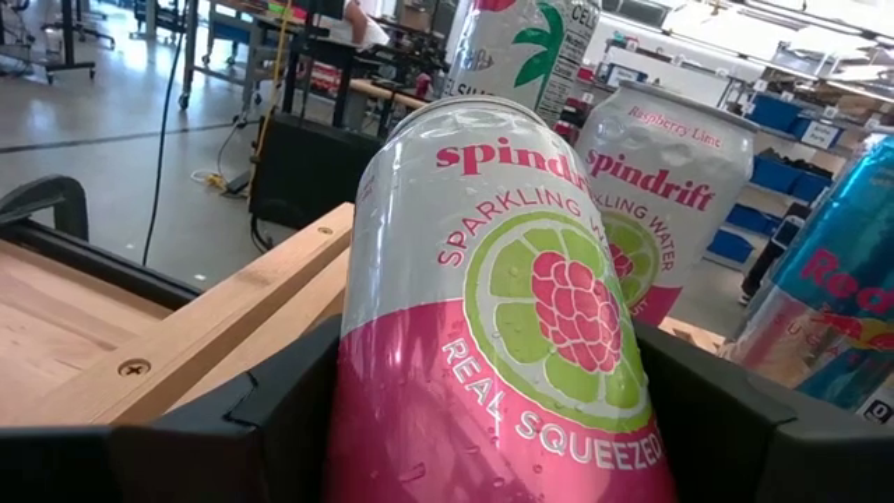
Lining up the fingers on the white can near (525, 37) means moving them 2.3 cm to the right and 7.4 cm up.
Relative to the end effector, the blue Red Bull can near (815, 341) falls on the right.
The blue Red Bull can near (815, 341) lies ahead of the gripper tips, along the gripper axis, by 6.9 cm.
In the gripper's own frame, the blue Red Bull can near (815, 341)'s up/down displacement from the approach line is 4.6 cm down.
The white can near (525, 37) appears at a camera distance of 18.4 cm.
